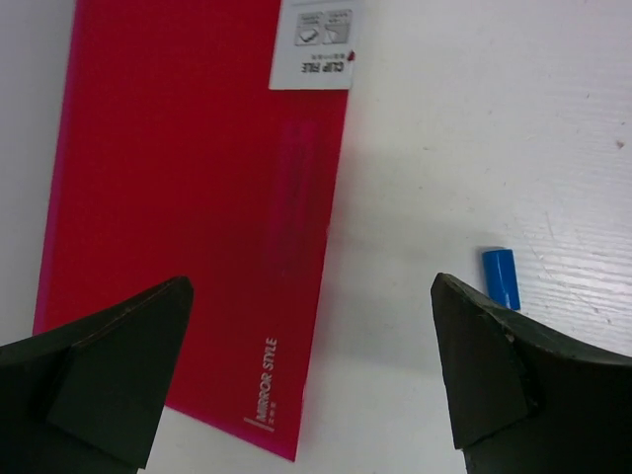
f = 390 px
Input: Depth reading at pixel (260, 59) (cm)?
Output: About 25 centimeters.
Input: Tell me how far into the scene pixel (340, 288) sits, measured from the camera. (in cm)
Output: About 23 centimeters.
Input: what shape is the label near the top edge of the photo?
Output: roughly rectangular
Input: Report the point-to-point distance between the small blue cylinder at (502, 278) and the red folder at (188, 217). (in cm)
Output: About 20 centimeters.
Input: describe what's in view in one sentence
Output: Two black gripper fingers reach in over a pale surface with a red clip file on the left and a small blue piece on the right.
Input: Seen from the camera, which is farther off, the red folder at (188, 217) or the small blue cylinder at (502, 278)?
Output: The red folder.
